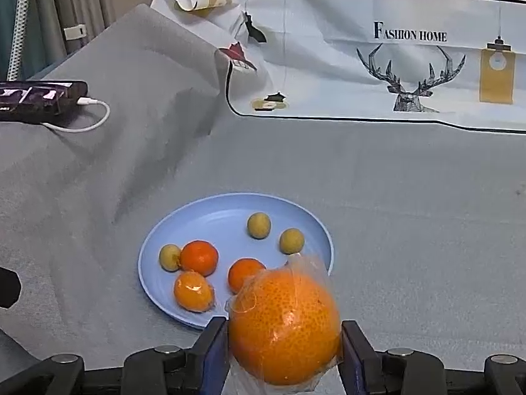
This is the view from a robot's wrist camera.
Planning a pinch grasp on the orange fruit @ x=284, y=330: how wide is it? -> 32 mm
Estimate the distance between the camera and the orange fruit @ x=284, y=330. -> 121 mm
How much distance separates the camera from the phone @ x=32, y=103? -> 451 mm
